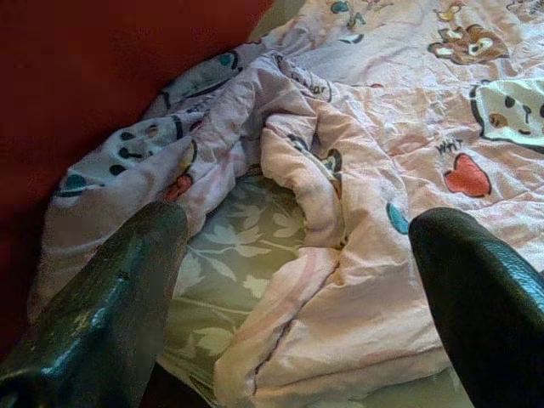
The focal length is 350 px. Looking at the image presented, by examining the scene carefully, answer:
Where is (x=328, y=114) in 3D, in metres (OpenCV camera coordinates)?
(0.086, -0.129, 0.498)

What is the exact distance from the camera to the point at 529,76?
667 millimetres

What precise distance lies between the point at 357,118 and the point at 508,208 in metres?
0.244

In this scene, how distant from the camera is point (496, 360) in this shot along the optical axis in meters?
0.064

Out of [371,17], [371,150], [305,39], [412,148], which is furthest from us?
[371,17]

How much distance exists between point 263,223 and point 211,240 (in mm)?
72

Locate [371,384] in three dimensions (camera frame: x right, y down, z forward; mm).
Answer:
(96, 170, 315)

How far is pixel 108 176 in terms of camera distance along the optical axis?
0.481 metres

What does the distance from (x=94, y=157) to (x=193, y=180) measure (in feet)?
0.593

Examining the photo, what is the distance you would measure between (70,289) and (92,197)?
418 mm

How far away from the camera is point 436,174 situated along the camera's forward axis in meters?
0.488

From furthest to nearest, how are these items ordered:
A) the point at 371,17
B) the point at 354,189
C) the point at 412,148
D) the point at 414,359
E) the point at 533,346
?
the point at 371,17 → the point at 412,148 → the point at 354,189 → the point at 414,359 → the point at 533,346

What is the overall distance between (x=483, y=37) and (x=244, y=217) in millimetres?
763

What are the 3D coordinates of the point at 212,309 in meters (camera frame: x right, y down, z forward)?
(-0.066, 0.123, 0.391)

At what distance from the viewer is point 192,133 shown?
45.5 cm

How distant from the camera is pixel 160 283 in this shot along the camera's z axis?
0.265ft

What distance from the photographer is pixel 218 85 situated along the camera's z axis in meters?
0.689

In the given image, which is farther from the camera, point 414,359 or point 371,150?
point 371,150

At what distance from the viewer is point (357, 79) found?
0.656m

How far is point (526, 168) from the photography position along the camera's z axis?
19.56 inches

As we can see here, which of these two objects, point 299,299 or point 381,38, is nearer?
point 299,299

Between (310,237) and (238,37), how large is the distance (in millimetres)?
512

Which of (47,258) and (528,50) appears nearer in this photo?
(47,258)
